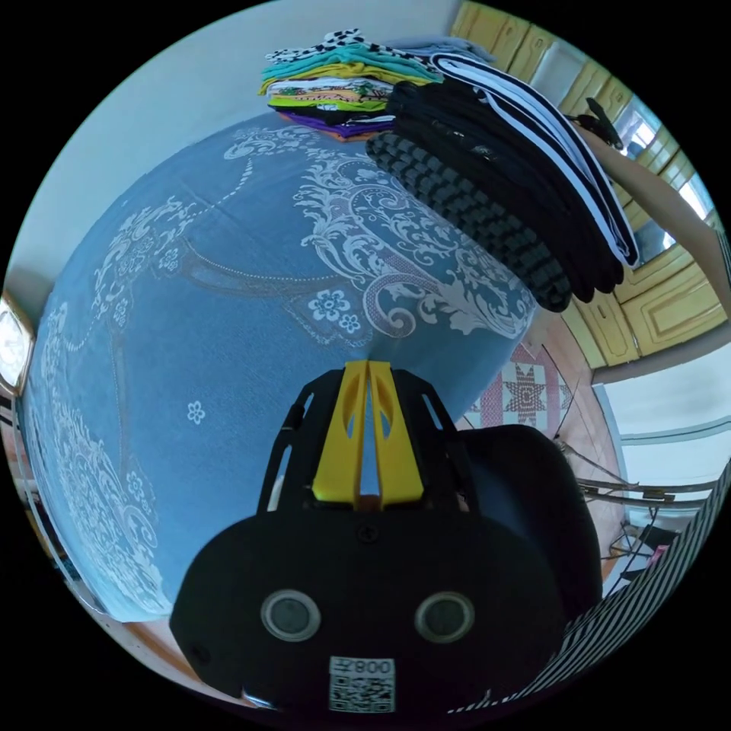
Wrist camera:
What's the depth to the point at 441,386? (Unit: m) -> around 0.163 m
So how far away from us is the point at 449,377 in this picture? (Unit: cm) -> around 16.4 cm
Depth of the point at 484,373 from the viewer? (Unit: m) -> around 0.170 m
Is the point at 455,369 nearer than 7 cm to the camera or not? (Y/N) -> N
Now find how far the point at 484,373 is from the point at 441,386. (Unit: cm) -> around 4.5 cm
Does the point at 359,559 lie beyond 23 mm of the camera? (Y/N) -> Y
